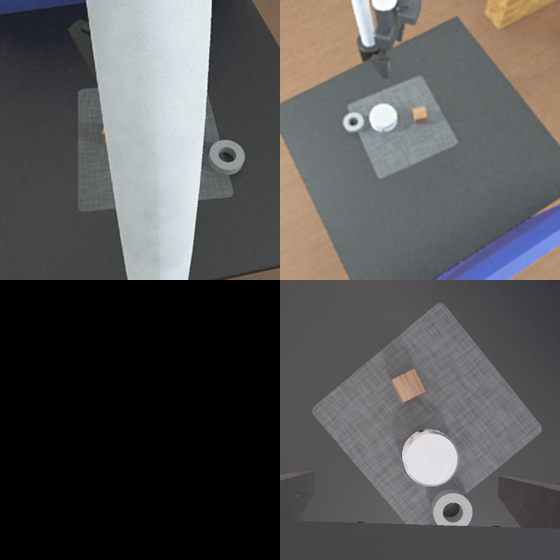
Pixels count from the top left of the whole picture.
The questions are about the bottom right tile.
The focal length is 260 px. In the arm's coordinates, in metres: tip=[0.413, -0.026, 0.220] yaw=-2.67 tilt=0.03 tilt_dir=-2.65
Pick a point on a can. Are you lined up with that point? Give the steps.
Can: pixel (430, 457)
Going straight down, the gripper lands at: (392, 433)
Gap right in the image ≈ 0.056 m
Gap up in the image ≈ -0.032 m
Image right, in the arm's axes = (cos(yaw), sin(yaw)) = (cos(-2.67), sin(-2.67)) = (-0.891, -0.454)
Image up, in the arm's axes = (-sin(yaw), cos(yaw)) = (0.454, -0.891)
Move = gap right × image right + gap up × image up = 0.056 × (-0.891, -0.454) + (-0.032) × (0.454, -0.891) = (-0.064, 0.003) m
New position = tip + move = (0.413, -0.026) + (-0.064, 0.003) = (0.349, -0.023) m
Length of the move = √((-0.064)² + 0.003²) = 0.064 m
Lined up (within 0.02 m)? 0.064 ≥ 0.02, so no
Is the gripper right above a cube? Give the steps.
Cube: pixel (407, 385)
Going straight down, the gripper lands at: (392, 433)
Gap right in the image ≈ 0.019 m
Gap up in the image ≈ 0.075 m
Image right, in the arm's axes = (cos(yaw), sin(yaw)) = (cos(-2.67), sin(-2.67)) = (-0.891, -0.454)
Image up, in the arm's axes = (-sin(yaw), cos(yaw)) = (0.454, -0.891)
Move = gap right × image right + gap up × image up = 0.019 × (-0.891, -0.454) + 0.075 × (0.454, -0.891) = (0.017, -0.075) m
New position = tip + move = (0.413, -0.026) + (0.017, -0.075) = (0.430, -0.101) m
Length of the move = √(0.017² + (-0.075)²) = 0.077 m
Lined up (within 0.02 m)? 0.077 ≥ 0.02, so no
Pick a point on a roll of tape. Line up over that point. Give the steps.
Roll of tape: pixel (450, 498)
Going straight down, the gripper lands at: (392, 433)
Gap right in the image ≈ 0.093 m
Gap up in the image ≈ -0.098 m
Image right, in the arm's axes = (cos(yaw), sin(yaw)) = (cos(-2.67), sin(-2.67)) = (-0.891, -0.454)
Image up, in the arm's axes = (-sin(yaw), cos(yaw)) = (0.454, -0.891)
Move = gap right × image right + gap up × image up = 0.093 × (-0.891, -0.454) + (-0.098) × (0.454, -0.891) = (-0.127, 0.045) m
New position = tip + move = (0.413, -0.026) + (-0.127, 0.045) = (0.286, 0.019) m
Length of the move = √((-0.127)² + 0.045²) = 0.135 m
Already lined up (within 0.02 m)? 0.135 ≥ 0.02, so no
